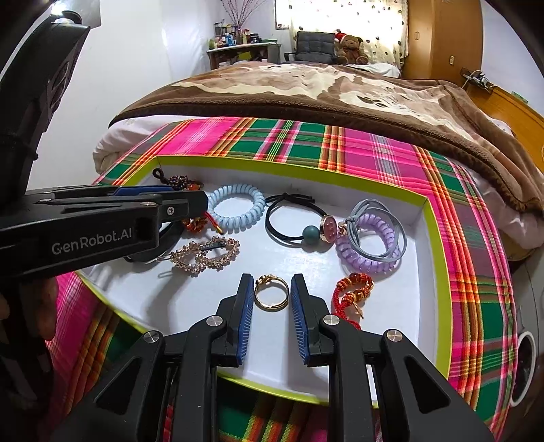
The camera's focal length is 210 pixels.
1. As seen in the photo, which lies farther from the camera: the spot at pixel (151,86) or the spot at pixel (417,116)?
the spot at pixel (151,86)
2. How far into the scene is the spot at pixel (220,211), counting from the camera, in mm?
179 millimeters
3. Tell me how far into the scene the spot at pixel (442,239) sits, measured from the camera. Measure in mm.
146 millimeters
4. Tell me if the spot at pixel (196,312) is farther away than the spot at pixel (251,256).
no
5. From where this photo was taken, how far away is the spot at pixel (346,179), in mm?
156 millimeters
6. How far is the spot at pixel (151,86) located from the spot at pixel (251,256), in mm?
1853 millimeters
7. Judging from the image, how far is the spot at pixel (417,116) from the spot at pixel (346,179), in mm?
735 millimeters
